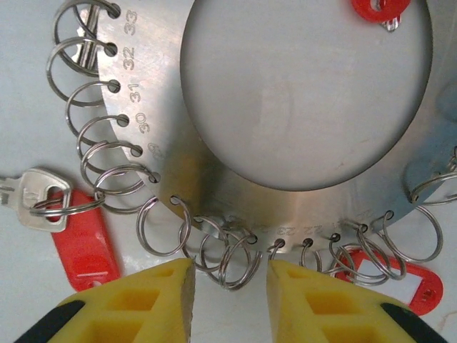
If a vertical line through the gripper splits the frame and I delete the piece lacking the silver key located at (35, 196), is it the left or right piece that gets deleted?
A: left B: right
=> B
Sweeping a vertical line from the image's left edge toward its right, would it reach the stamped number located at (158, 151) before the silver key located at (35, 196)?
A: yes B: no
=> B
If the stamped number located at (158, 151) were pushed straight toward the red tag located at (383, 11), which way would it move from the camera's view, right or left?
A: left B: right
=> B
Which of the red tag located at (383, 11) or the silver key located at (35, 196) has the larger y coordinate if y increases upward in the image?
A: the red tag B: the silver key
=> A
In a y-up frame laid over the photo, is the y component of the offset vector from the silver key located at (35, 196) toward the red tag located at (383, 11) positive or negative?
A: positive B: negative
=> A
